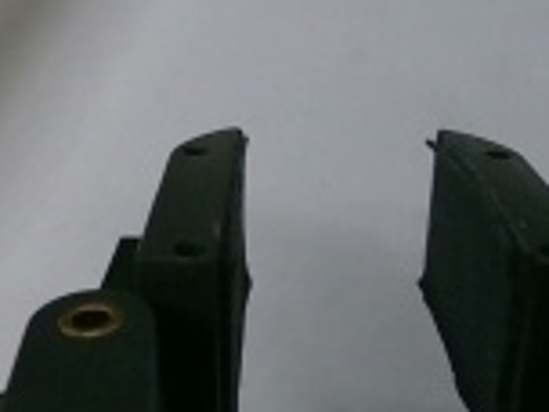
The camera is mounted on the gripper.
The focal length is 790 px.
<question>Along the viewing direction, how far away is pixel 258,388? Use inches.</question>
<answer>6</answer>
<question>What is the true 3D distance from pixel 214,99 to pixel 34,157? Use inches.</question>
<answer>2</answer>
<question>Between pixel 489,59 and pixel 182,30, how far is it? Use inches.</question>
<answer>3</answer>
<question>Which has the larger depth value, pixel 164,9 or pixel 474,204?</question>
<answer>pixel 164,9</answer>
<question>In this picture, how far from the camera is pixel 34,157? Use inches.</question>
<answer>7</answer>
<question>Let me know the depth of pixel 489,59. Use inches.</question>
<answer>7</answer>
